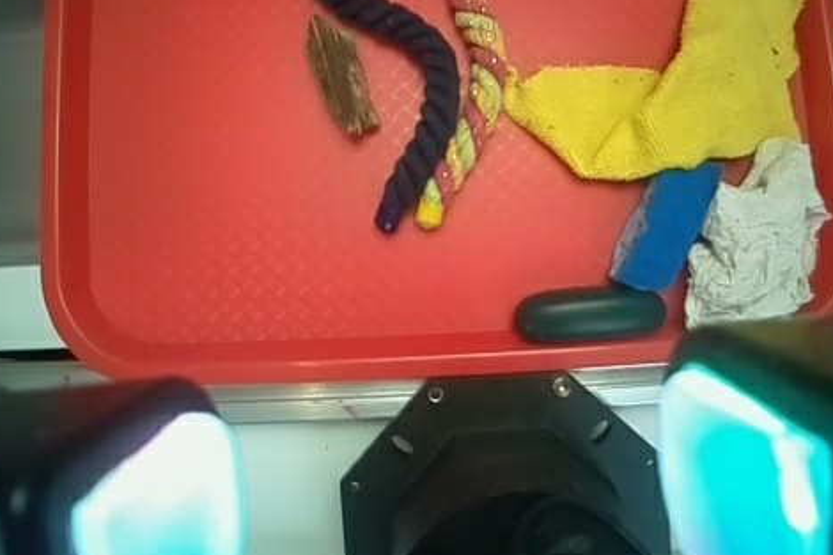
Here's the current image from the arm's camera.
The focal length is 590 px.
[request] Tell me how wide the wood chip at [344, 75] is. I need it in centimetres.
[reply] ~2.3 centimetres
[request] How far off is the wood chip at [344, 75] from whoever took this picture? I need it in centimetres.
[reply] ~28.7 centimetres
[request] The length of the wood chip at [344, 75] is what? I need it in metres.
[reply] ~0.066 metres
